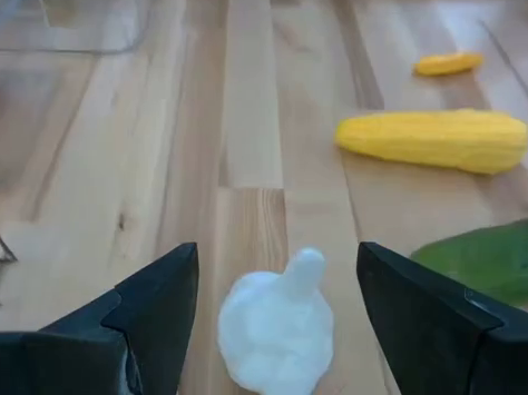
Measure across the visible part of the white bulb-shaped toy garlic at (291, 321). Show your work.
Actual size ≈ 5.2 cm
Edges: (218, 321), (333, 321)
Size in pixels = 333 - 218 = 115 px
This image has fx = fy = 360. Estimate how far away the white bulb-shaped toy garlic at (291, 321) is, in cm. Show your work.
Distance from the camera = focal length * actual size / size in pixels = 360 * 5.2 / 115 = 16.3 cm
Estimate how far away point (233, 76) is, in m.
0.311
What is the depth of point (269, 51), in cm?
33.3
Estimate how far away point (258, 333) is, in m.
0.154
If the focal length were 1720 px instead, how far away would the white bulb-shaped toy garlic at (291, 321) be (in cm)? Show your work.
Distance from the camera = focal length * actual size / size in pixels = 1720 * 5.2 / 115 = 77.8 cm
